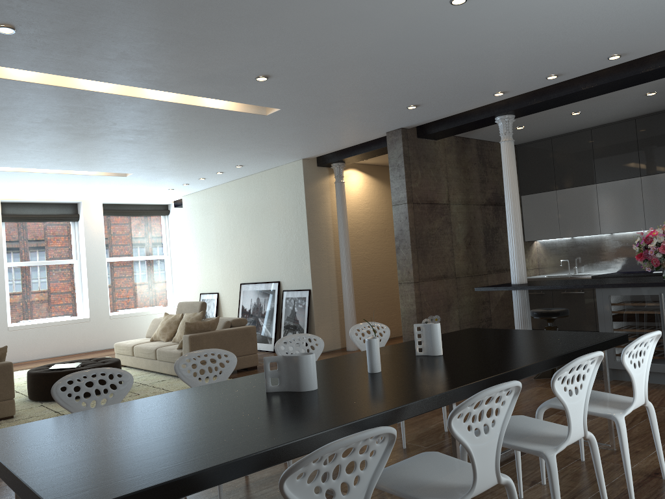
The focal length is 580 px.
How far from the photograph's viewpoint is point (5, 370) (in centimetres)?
582

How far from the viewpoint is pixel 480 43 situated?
4.65 metres

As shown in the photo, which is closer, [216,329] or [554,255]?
[216,329]

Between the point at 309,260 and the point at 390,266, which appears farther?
the point at 390,266

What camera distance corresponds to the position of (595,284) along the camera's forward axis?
555 cm

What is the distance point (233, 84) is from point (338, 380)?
3266 millimetres

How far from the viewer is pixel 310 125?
683 cm

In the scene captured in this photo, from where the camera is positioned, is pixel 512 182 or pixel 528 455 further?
pixel 512 182

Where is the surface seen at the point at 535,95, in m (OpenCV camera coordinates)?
(2.20, -1.67, 6.25)

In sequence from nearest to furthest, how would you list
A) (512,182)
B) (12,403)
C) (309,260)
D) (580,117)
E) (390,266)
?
1. (12,403)
2. (512,182)
3. (580,117)
4. (309,260)
5. (390,266)

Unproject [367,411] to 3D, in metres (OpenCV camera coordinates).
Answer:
(0.14, 0.62, 2.20)

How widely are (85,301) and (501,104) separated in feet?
29.3

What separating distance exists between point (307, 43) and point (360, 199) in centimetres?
536

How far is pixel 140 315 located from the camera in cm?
1212

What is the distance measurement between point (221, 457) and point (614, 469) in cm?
259

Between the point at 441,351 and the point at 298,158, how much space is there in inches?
232

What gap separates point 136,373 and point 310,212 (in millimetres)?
3439

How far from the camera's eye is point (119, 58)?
4363 millimetres

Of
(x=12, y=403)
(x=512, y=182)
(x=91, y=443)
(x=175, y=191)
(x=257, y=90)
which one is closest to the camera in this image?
(x=91, y=443)

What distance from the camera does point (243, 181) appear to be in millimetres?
10138

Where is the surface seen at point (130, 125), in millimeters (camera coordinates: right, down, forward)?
(-2198, -1344, 6256)

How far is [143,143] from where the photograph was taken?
712 cm

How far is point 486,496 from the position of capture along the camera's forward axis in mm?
3104
